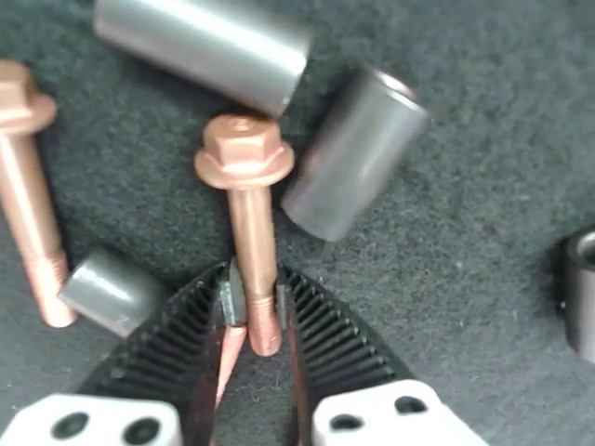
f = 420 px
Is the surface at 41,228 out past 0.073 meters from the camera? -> Yes
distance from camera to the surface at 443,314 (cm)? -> The surface at 443,314 sits about 16.0 centimeters away.
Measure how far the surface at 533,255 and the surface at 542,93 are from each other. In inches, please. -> Looks like 2.2 inches.
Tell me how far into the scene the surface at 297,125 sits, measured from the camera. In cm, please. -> I'd say 12.2 centimeters.
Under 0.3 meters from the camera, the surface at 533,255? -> Yes
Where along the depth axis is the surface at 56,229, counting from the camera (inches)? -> That's 5.0 inches.
